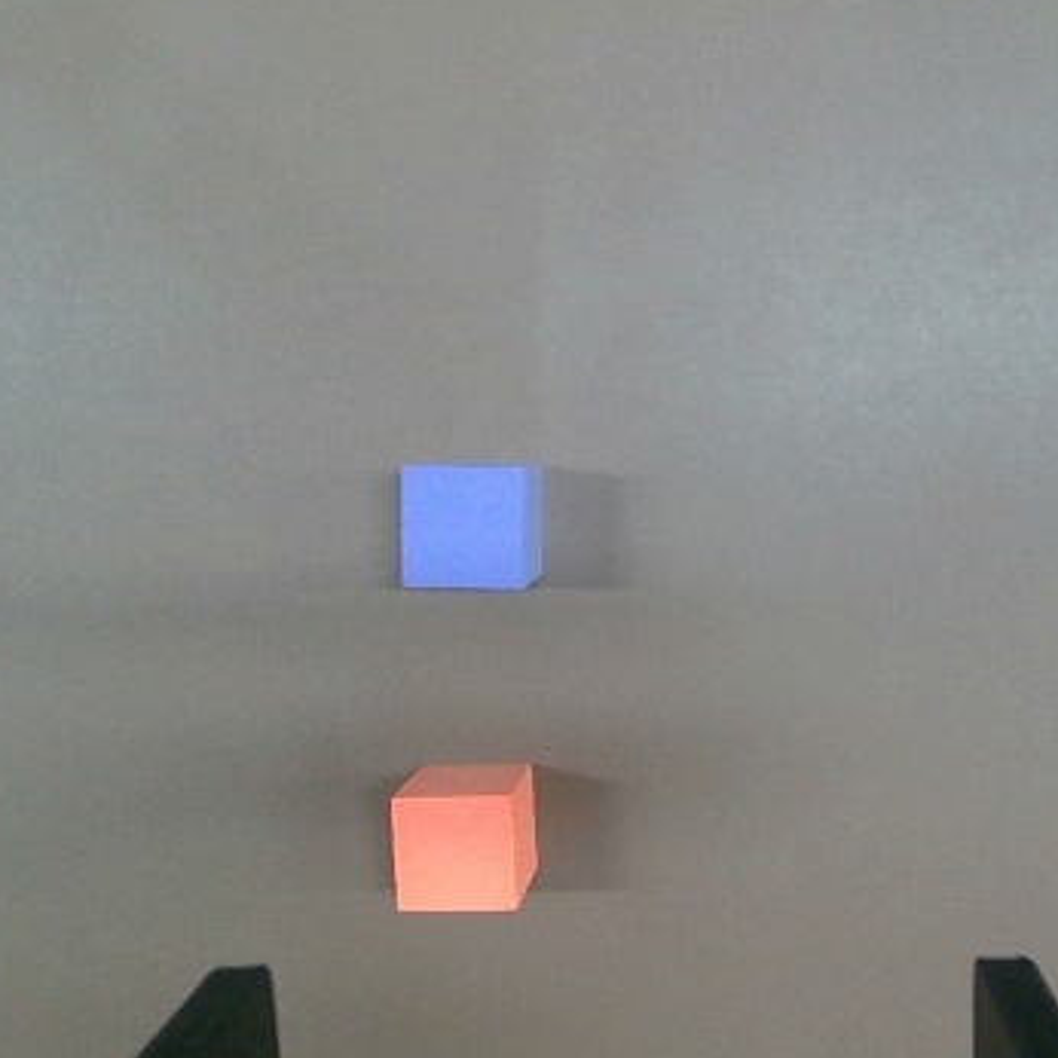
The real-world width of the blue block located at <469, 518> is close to 2.7 inches.
